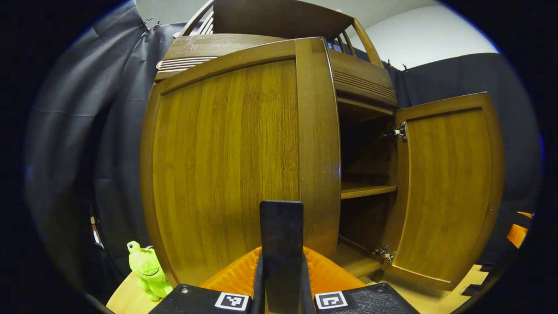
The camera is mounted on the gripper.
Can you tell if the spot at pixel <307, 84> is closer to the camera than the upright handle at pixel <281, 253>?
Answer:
No
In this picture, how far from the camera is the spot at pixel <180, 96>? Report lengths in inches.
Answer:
8 inches
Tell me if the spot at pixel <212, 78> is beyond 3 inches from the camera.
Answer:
Yes
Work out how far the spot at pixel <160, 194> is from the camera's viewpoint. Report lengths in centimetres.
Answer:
19 centimetres
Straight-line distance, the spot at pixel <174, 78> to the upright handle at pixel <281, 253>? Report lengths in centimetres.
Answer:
27 centimetres
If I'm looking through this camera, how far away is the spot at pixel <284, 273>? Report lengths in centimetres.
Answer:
10 centimetres
